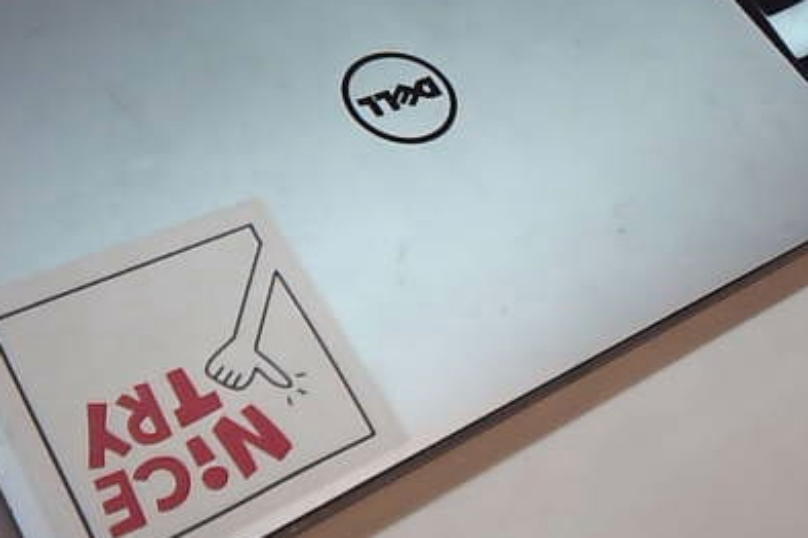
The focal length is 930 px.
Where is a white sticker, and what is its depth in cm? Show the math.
Location: (173, 378)
Edge pixels: (17, 454), (323, 308)
Size in the image = √((323 - 17)² + (454 - 308)²) = 339 px
True size ≈ 8.9 cm
Depth = focal length · true size / size in the image = 930 · 8.9 / 339 = 24.4 cm
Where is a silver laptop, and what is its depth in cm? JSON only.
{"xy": [259, 179], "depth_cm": 29.1}
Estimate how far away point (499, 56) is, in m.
0.343
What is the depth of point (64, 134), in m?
0.282
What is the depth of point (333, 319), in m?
0.274
